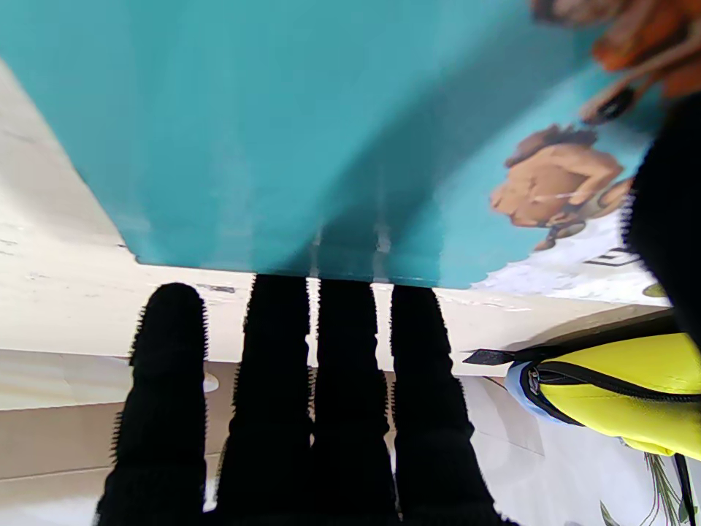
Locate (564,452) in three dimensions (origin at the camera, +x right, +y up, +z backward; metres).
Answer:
(0.421, -0.373, -0.762)

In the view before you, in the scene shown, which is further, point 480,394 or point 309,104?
point 480,394

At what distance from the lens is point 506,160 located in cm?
7.1

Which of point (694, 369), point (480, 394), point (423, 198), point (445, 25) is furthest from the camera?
point (480, 394)

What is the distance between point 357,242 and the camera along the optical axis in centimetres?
10.1

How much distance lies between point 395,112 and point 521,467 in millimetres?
782

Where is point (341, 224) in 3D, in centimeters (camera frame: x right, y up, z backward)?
(-0.2, 0.9, -9.3)

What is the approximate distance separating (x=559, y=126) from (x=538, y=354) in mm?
294

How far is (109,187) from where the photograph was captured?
0.274 feet

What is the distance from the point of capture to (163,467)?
0.082 m

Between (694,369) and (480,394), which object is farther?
(480,394)

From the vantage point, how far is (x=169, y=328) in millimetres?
98

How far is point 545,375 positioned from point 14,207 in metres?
0.307

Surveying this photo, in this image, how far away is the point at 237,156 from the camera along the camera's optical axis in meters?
0.072

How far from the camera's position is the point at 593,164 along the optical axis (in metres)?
0.072

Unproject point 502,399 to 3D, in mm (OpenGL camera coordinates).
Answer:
(276, -247, -707)

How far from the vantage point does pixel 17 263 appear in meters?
0.149

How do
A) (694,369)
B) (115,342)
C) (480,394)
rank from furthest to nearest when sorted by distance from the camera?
1. (480,394)
2. (115,342)
3. (694,369)

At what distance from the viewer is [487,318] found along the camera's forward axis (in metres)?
0.231

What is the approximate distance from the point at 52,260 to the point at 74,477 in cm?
35.9

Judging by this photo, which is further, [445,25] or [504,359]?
[504,359]

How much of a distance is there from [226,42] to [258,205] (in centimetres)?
3.9

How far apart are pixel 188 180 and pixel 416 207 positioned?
4.6cm
